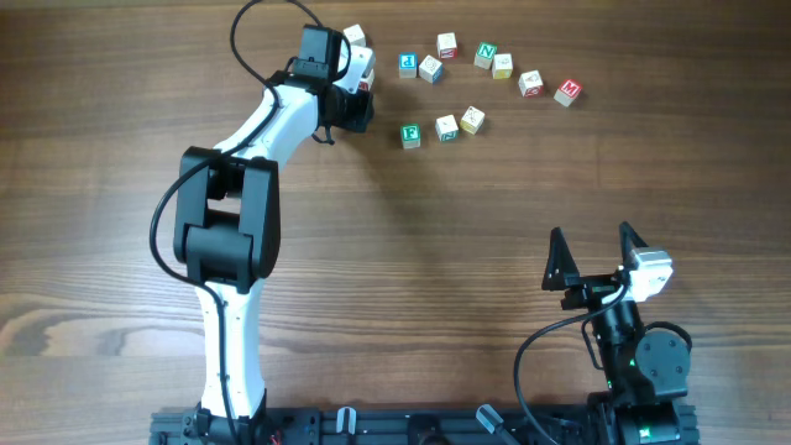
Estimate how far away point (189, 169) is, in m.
0.55
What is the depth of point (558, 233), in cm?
71.8
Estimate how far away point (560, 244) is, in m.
0.71
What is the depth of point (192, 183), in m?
0.55
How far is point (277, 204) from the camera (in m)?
0.57
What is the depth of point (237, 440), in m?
0.69
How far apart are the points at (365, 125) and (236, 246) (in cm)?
38.8
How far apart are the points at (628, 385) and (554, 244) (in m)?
0.19
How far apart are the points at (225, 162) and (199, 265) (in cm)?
10.7
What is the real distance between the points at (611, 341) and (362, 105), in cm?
49.3
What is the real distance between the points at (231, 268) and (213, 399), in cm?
19.6
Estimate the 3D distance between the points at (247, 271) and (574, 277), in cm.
37.7
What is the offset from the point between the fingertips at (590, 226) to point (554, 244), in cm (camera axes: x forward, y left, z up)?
-1.3, 5.1, -2.2
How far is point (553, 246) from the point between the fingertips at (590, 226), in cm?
5.9
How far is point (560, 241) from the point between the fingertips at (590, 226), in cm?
6.0
